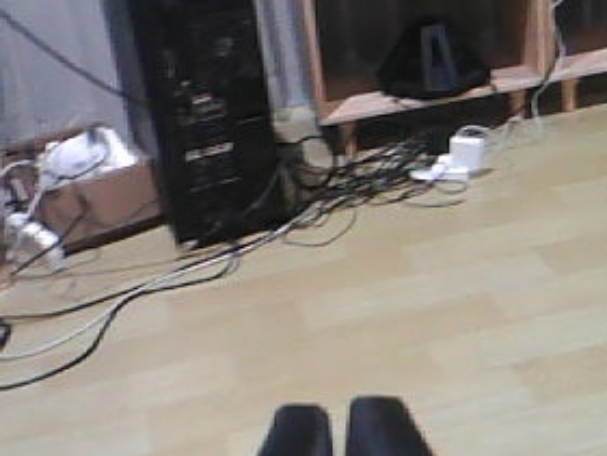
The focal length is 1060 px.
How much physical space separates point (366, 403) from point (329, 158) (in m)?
2.543

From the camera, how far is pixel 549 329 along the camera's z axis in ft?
6.036

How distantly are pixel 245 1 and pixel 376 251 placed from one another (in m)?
0.569

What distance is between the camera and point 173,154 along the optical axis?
2213 mm

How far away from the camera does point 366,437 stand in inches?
4.18

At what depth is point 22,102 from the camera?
2.817m

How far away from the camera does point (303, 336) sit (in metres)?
1.931

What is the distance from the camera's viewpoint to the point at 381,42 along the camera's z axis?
9.522ft

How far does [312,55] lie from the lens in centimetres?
256.6

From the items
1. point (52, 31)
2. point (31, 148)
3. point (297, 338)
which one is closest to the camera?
point (297, 338)

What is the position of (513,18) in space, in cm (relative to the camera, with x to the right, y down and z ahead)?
(54.6, -54.5, 276.2)

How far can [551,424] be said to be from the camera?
5.273 ft

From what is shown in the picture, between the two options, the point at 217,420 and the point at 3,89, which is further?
the point at 3,89

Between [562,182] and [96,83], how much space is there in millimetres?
1199

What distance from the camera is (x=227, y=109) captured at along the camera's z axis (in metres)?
2.208

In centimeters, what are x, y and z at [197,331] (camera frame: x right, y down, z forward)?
(-19.6, 19.3, 200.1)

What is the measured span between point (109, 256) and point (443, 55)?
93.9 cm

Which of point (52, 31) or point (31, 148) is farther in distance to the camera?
point (52, 31)

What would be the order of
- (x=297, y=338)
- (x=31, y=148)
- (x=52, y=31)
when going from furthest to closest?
(x=52, y=31) > (x=31, y=148) > (x=297, y=338)

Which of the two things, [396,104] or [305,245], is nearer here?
[305,245]

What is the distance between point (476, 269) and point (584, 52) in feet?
3.210

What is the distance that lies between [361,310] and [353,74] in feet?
3.367

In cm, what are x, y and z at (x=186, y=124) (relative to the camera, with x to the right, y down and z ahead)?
(-23.8, -21.2, 219.5)
